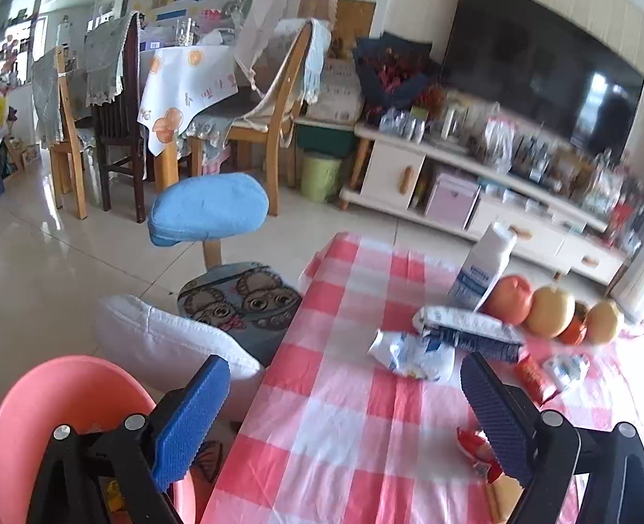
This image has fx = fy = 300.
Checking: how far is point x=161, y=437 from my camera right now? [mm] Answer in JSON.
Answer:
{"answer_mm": 61}
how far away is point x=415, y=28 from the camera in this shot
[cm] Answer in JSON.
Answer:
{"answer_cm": 112.5}
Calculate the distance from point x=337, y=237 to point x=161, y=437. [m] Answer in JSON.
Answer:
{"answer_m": 0.445}
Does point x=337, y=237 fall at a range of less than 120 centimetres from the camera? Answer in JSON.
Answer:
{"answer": true}
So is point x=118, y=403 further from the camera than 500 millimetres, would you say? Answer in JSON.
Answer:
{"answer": false}
